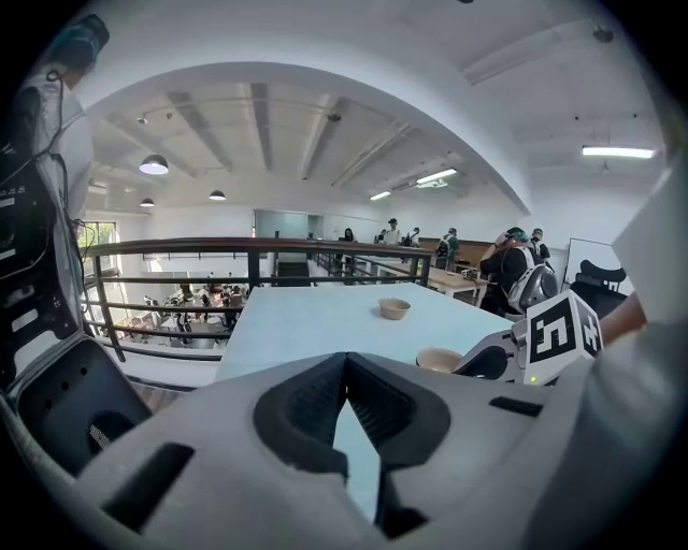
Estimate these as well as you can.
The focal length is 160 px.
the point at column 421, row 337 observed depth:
0.4 m
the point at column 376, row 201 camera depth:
5.9 m
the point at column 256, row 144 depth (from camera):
3.3 m
